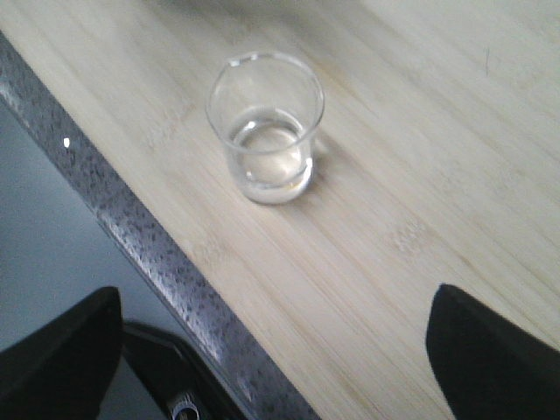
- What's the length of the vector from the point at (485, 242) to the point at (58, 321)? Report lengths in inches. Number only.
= 7.5
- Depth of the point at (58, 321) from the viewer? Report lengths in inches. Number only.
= 3.7
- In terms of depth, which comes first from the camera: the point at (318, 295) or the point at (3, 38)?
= point at (318, 295)
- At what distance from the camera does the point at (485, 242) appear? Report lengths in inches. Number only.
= 8.4
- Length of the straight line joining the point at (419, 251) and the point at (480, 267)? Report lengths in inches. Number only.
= 1.1
